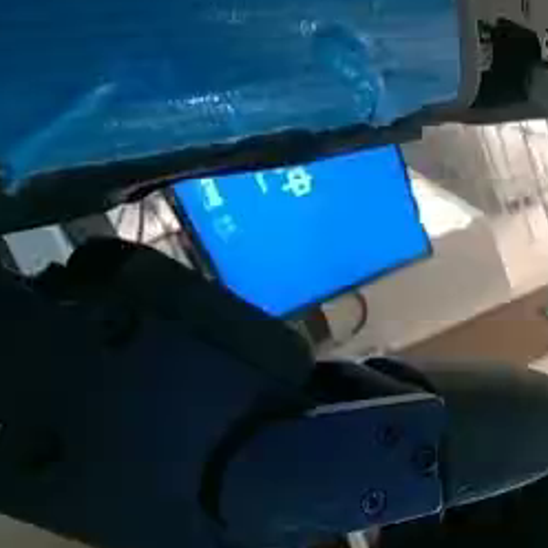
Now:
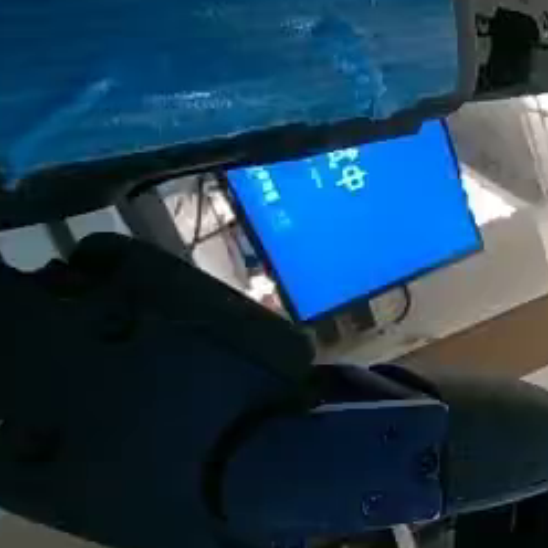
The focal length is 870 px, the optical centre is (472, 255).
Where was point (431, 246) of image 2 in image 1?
[381, 253]
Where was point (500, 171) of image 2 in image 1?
[456, 181]
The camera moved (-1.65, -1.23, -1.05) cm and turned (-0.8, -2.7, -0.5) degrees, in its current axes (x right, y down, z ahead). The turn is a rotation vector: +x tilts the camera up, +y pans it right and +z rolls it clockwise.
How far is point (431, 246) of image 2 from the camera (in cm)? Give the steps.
Match in image 1: (381, 253)
Lens distortion: small
Without the rotation = (381, 253) rotated by (0.8, 2.7, 0.5) degrees = (422, 240)
Parallax in x = 422 - 431 = -9 px, too small to triangulate
Depth ≈ 143.1 cm
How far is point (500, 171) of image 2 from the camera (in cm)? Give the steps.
Match in image 1: (456, 181)
Lens distortion: small
Without the rotation = (456, 181) rotated by (0.8, 2.7, 0.5) degrees = (498, 169)
Parallax in x = 498 - 500 = -2 px, too small to triangulate
Depth ≈ 511.1 cm
